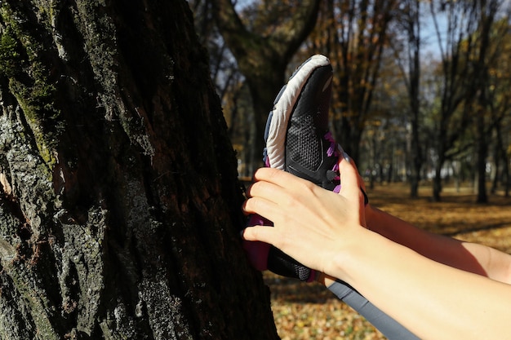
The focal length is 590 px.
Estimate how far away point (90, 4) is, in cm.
54.8
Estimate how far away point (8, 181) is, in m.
0.55
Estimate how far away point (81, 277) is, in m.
0.55
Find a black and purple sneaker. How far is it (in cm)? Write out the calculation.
Location: (298, 151)
Edge pixels: (277, 273), (316, 55)
Apparent span = sqrt((316 - 277)**2 + (273 - 55)**2) = 221 px
Actual span ~ 25.5 cm
Distance = focal length * actual span / apparent span = 590 * 25.5 / 221 = 68.1 cm
